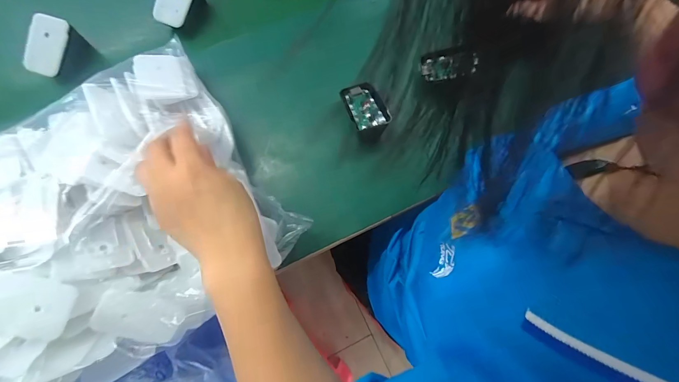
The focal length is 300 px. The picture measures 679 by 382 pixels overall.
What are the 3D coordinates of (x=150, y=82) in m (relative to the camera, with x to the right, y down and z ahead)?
(-0.196, -0.113, 0.314)

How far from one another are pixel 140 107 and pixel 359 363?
3.078 ft

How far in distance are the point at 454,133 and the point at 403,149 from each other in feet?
0.20

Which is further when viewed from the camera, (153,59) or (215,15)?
(215,15)

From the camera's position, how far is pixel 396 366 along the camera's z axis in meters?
0.93

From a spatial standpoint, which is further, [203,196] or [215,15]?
[215,15]

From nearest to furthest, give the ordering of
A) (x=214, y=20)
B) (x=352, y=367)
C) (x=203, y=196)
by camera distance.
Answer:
(x=203, y=196) → (x=214, y=20) → (x=352, y=367)

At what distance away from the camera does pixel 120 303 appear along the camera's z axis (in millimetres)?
267

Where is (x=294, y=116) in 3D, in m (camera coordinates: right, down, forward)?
(-0.059, -0.097, 0.391)

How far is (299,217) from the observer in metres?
0.31

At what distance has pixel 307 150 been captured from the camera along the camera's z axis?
0.38 m

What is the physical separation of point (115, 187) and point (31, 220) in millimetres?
67

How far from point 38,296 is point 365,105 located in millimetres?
351

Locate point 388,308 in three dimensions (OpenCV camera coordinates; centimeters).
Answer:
(6.6, 16.1, 41.2)

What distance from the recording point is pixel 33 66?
1.187ft

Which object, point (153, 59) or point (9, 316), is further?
point (153, 59)

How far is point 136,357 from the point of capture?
279 mm

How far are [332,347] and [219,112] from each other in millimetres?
891

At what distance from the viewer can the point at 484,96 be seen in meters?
0.35

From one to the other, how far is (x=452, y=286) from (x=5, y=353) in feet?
1.14

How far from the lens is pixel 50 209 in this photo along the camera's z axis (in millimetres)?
261

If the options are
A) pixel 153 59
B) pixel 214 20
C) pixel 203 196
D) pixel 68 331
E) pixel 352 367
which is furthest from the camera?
pixel 352 367

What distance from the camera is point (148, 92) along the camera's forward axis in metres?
0.30
